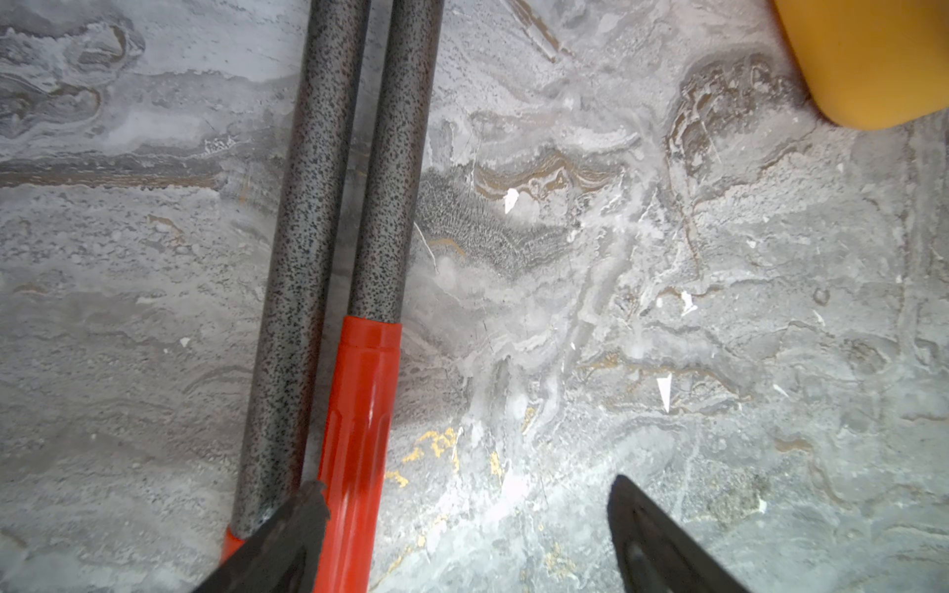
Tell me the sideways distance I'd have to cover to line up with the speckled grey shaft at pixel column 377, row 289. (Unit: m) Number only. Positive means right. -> -0.036
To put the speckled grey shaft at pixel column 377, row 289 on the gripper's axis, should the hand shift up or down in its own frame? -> up
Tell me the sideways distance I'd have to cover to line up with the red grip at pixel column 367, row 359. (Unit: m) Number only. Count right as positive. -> -0.039
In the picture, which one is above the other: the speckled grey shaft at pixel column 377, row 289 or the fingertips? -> the speckled grey shaft at pixel column 377, row 289
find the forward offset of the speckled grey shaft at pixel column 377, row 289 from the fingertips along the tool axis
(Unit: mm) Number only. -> 58
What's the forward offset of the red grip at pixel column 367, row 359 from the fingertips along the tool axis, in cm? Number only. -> 4.5
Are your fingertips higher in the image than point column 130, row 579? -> yes
